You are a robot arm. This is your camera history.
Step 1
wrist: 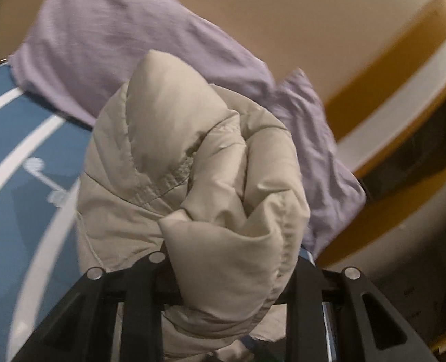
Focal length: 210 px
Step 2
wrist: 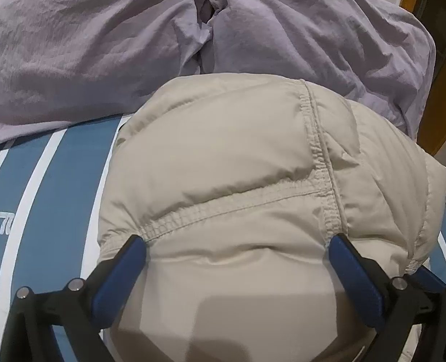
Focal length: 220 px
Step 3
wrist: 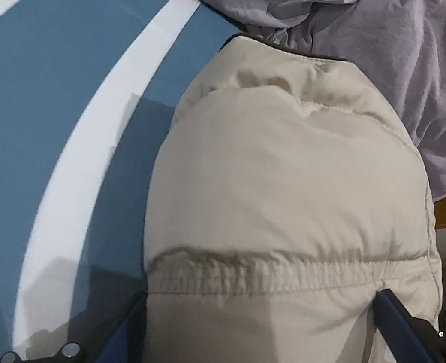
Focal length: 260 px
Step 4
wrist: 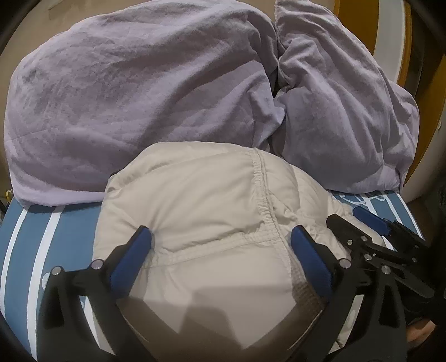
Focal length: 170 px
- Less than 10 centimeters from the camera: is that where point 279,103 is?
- No.
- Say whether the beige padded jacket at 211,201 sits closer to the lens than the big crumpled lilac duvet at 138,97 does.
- Yes.
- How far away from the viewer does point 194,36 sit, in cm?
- ~14.9 centimeters.
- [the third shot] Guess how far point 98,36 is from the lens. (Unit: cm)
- ~15.0 centimeters.
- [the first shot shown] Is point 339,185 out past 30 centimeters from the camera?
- Yes.
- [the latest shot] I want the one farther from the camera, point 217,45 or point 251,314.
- Point 217,45.
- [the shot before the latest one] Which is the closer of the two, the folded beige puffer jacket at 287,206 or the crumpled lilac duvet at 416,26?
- The folded beige puffer jacket.
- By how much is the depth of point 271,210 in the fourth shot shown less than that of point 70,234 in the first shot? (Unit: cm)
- 12.1 centimeters.
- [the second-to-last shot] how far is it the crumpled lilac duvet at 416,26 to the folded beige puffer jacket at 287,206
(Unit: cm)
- ~32.6 centimeters.
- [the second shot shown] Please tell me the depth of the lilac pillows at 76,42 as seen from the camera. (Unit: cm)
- ~23.1 centimeters.
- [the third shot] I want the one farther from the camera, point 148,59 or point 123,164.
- Point 148,59.
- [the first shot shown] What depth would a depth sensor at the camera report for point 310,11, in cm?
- ~36.9 centimeters.
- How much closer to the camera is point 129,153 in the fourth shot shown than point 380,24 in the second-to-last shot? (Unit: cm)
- 4.1 centimeters.
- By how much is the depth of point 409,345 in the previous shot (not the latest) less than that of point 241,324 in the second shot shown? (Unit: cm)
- 2.8 centimeters.
